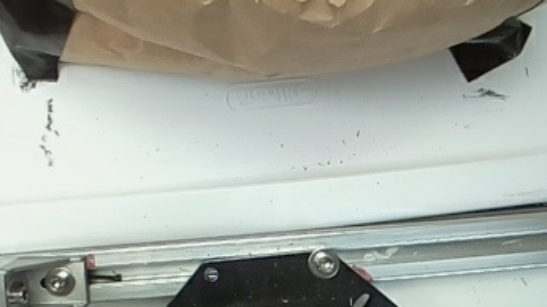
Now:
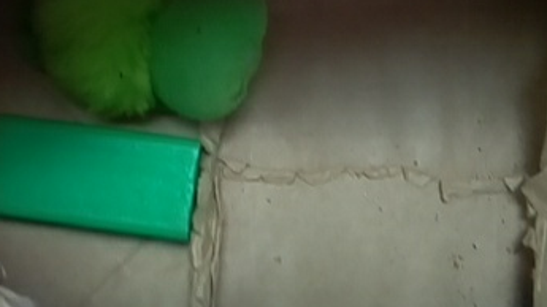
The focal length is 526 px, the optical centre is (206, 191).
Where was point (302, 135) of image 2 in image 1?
out of view
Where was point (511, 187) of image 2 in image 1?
out of view
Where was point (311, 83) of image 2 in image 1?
out of view
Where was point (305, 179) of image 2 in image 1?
out of view
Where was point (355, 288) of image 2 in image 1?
out of view
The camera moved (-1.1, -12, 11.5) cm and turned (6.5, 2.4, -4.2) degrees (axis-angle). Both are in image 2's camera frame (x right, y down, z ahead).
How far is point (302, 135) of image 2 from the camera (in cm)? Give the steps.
Match in image 1: out of view, so can't triangulate
Depth: about 15.9 cm
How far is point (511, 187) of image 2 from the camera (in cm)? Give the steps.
Match in image 1: out of view, so can't triangulate
Depth: about 15.6 cm
